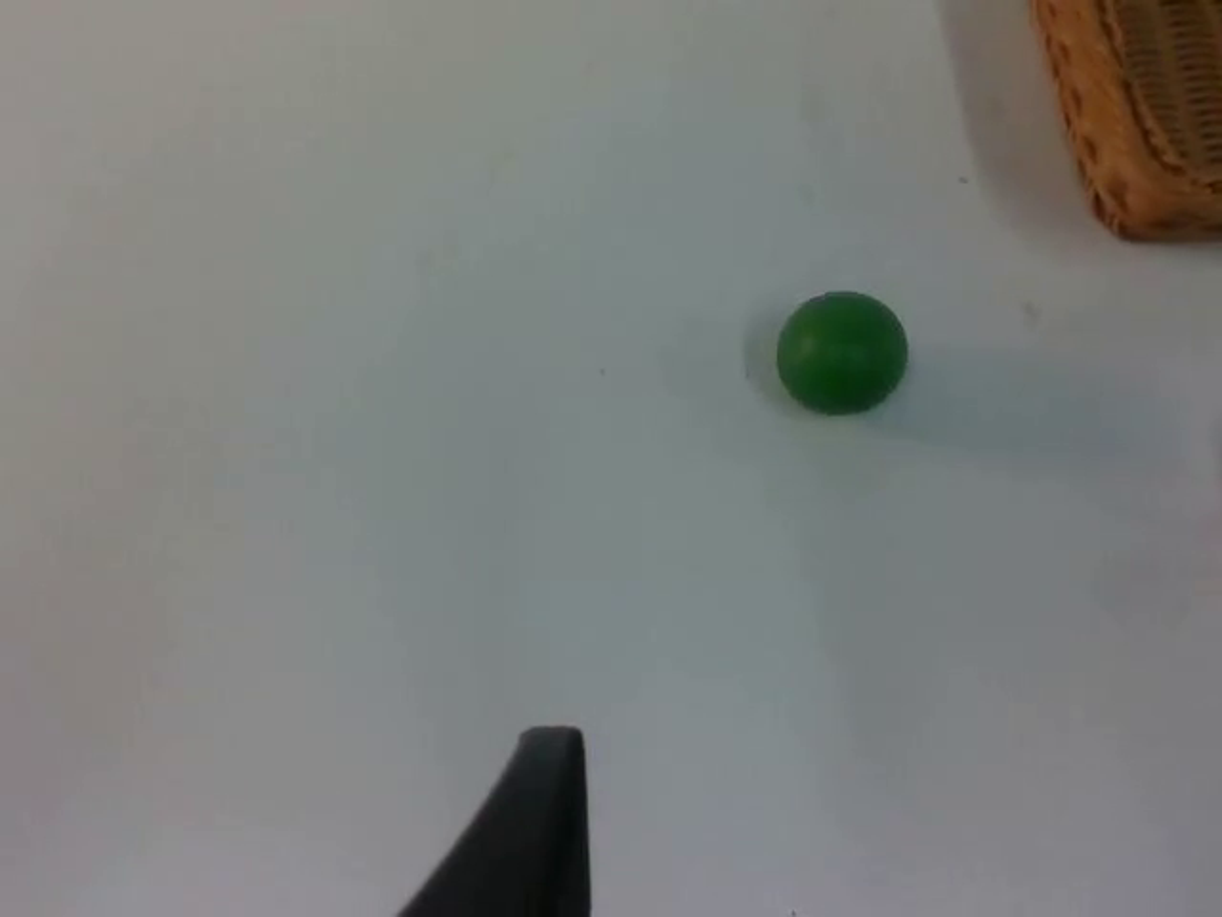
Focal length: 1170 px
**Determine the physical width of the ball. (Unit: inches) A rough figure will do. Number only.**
2

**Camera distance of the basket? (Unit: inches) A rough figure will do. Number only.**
17

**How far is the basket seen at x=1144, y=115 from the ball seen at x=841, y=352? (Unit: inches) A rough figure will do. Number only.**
6

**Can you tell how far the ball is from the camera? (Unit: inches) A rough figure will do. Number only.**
15

